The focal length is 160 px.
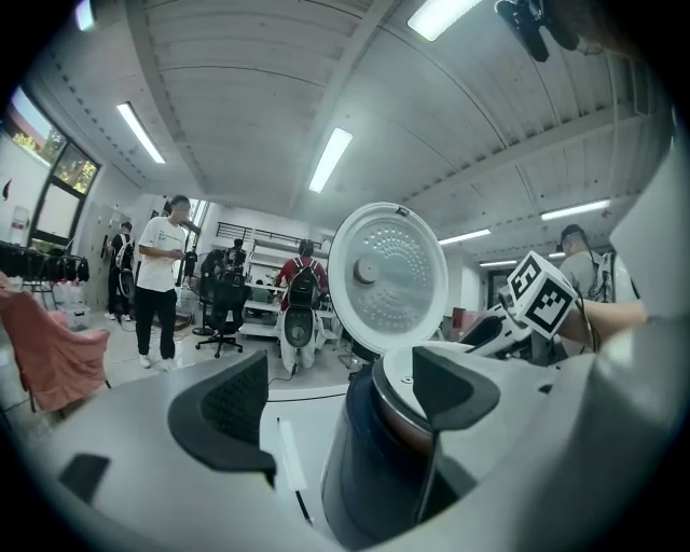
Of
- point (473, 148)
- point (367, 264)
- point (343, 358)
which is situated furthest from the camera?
point (343, 358)

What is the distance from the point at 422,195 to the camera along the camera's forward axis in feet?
8.007

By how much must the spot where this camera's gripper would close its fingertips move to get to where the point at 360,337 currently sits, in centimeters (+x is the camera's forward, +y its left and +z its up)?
(11.5, -1.7, -4.3)

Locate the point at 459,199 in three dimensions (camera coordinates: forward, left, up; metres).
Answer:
(2.358, -2.033, 1.257)

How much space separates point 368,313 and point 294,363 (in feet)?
6.376

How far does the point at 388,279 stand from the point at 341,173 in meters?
2.549

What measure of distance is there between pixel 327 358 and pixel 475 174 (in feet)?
11.292

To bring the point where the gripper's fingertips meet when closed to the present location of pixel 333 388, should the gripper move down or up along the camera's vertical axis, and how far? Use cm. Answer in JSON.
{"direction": "down", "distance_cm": 31.5}

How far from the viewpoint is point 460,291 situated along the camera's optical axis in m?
4.372

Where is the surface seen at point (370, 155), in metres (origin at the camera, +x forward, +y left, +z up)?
(1.882, -0.355, 1.543)

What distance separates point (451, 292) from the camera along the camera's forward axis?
4616 millimetres

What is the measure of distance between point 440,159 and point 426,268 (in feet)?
7.465

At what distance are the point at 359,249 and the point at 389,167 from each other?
2.395 metres

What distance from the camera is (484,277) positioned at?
484.4cm

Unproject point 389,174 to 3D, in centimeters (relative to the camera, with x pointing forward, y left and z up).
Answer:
(217.6, -69.0, 146.3)

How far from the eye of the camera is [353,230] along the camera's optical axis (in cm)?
24.7

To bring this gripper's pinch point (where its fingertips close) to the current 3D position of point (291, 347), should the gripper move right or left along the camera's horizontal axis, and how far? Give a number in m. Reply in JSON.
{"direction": "left", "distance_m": 0.629}

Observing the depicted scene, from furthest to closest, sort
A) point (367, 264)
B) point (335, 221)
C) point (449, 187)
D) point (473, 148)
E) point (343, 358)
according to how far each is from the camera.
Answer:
point (335, 221) → point (343, 358) → point (449, 187) → point (473, 148) → point (367, 264)

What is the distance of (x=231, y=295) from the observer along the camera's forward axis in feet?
6.119

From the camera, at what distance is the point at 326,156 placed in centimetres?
157.7

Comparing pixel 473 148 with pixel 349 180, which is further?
pixel 349 180

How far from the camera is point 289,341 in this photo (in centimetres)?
162.0

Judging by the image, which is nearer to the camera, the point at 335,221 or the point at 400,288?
the point at 400,288

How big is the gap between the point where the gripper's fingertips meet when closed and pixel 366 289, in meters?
0.149

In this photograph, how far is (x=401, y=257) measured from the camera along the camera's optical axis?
0.955 feet

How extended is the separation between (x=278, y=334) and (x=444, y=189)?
3.236 m

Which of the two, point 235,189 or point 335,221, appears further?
point 335,221
